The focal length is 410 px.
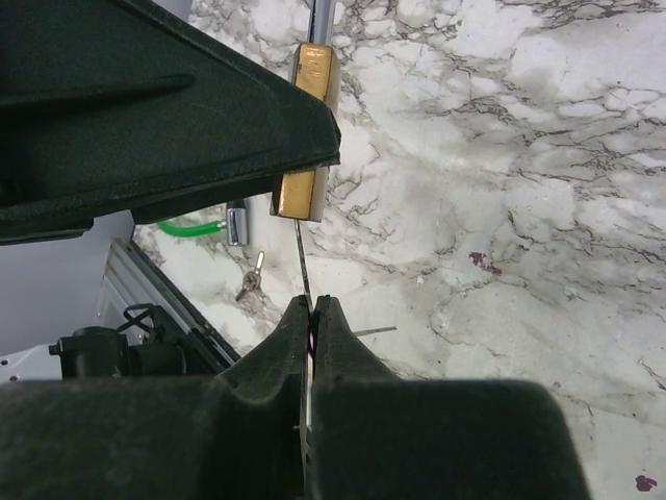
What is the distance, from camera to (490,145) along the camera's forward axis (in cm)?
27.9

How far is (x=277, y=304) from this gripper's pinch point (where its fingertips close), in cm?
27.1

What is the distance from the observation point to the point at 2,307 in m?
0.61

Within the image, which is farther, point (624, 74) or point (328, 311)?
point (624, 74)

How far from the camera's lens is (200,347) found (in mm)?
494

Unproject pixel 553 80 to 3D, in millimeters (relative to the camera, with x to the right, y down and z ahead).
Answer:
(137, -109, 254)

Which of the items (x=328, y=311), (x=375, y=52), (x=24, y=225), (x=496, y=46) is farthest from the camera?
(x=375, y=52)

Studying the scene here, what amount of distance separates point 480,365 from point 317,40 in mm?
237

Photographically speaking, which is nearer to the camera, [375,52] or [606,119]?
[606,119]

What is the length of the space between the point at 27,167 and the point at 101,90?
0.077ft

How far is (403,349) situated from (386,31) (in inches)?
10.31

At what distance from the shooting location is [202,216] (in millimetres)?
512

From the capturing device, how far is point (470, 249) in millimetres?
284

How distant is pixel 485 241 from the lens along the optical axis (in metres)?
0.28

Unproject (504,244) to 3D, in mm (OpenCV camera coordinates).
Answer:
(111, -6, 269)

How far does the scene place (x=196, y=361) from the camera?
1.605ft

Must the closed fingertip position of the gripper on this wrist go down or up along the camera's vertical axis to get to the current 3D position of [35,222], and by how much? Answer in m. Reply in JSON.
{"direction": "up", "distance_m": 0.026}

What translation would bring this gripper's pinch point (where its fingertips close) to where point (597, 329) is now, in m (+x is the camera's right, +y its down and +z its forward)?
(0.156, 0.025, 0.083)

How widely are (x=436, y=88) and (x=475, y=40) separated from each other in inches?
1.59

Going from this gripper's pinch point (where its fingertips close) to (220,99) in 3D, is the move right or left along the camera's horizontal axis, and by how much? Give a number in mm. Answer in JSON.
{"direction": "left", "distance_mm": 21}

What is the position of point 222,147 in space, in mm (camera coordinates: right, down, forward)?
(-26, -24, 94)

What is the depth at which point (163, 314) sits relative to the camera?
0.56 metres

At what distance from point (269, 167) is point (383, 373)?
53 millimetres

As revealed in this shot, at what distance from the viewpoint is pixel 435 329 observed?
0.30 metres

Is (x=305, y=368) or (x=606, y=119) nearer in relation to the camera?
(x=305, y=368)

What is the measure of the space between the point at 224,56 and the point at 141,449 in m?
0.09

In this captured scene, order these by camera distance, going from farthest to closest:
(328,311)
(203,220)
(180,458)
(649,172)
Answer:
(203,220) > (649,172) > (328,311) > (180,458)
